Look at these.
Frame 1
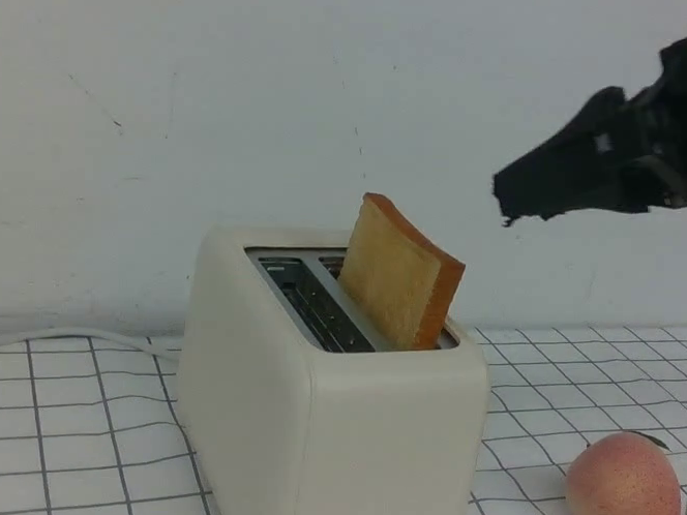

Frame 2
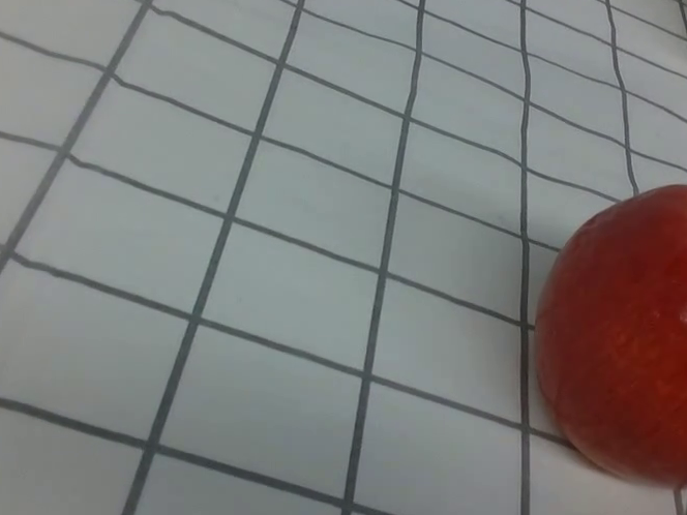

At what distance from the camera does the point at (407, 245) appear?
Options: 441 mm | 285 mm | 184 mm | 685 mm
285 mm
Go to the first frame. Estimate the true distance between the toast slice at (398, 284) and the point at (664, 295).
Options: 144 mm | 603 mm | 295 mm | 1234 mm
603 mm
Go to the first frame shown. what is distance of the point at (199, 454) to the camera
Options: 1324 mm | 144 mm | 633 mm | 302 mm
633 mm
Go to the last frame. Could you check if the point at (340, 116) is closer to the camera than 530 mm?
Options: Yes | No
Yes
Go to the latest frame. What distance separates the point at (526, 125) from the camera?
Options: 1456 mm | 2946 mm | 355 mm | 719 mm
355 mm
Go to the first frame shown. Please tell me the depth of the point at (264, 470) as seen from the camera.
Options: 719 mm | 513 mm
513 mm
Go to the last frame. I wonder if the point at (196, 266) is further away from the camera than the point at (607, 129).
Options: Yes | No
No
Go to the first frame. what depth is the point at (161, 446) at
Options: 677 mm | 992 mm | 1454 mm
677 mm
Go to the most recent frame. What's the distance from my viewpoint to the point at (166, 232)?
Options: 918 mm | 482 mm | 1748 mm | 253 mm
253 mm
